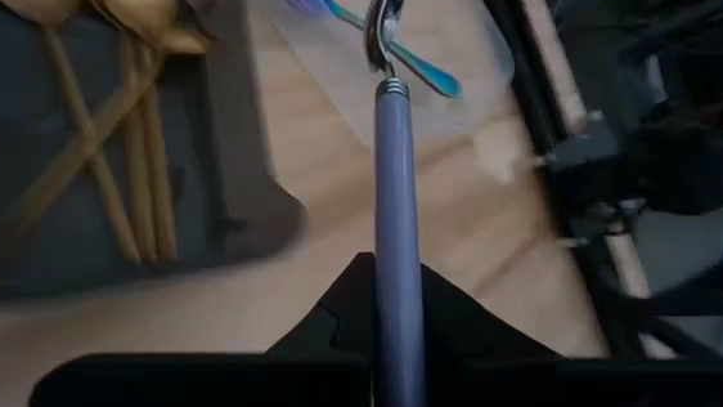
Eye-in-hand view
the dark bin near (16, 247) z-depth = 194 millimeters
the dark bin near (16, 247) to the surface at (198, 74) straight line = 142 millimeters
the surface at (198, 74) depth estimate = 269 millimeters
